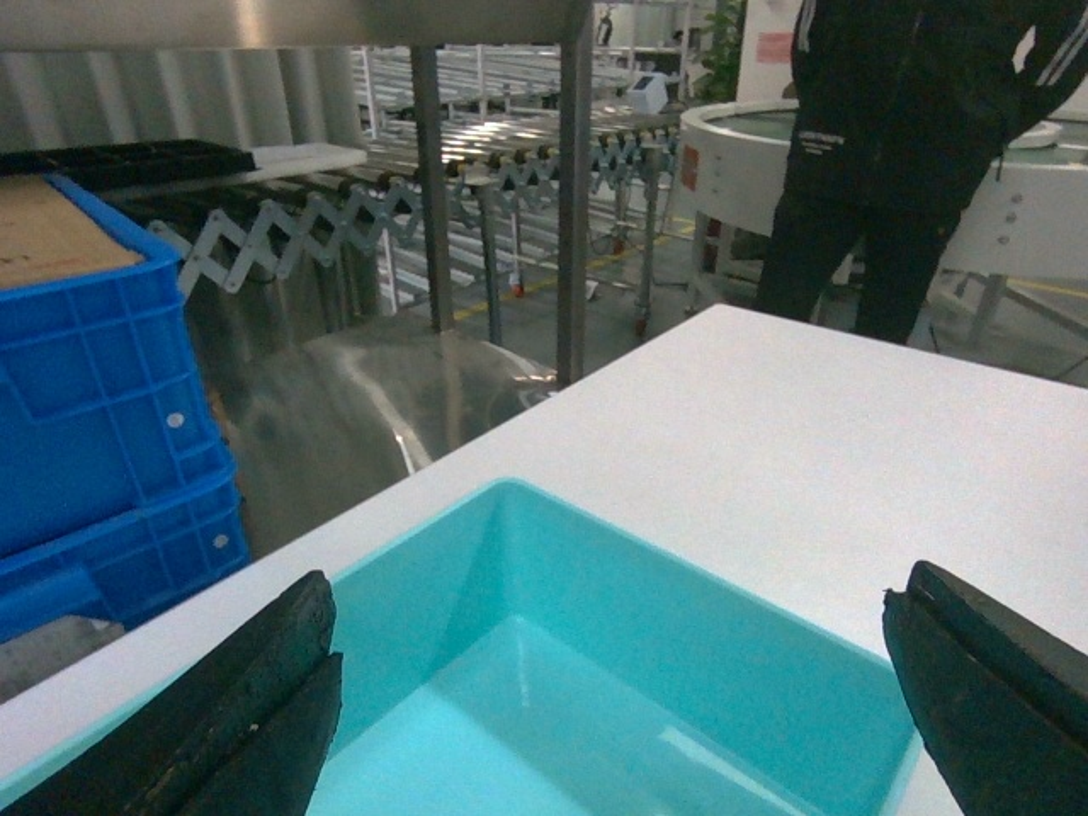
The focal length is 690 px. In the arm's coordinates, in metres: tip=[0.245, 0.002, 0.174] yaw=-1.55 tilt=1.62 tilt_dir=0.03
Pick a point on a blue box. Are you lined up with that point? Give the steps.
Blue box: at (680, 595)
Where the gripper would land if lowered straight down: below the picture
Gap right in the picture ≈ 0.050 m
Gap up in the picture ≈ 0.186 m
Picture right, in the arm's axes = (cos(yaw), sin(yaw)) = (cos(-1.55), sin(-1.55)) = (0.021, -1.000)
Picture up, in the arm's axes = (-sin(yaw), cos(yaw)) = (1.000, 0.021)
Move = gap right · picture right + gap up · picture up = 0.050 · (0.021, -1.000) + 0.186 · (1.000, 0.021) = (0.187, -0.046) m
New position = tip + move = (0.245, 0.002) + (0.187, -0.046) = (0.432, -0.044) m
Length of the move = √(0.187² + (-0.046)²) = 0.193 m
Lined up (within 0.02 m)? 0.193 ≥ 0.02, so no
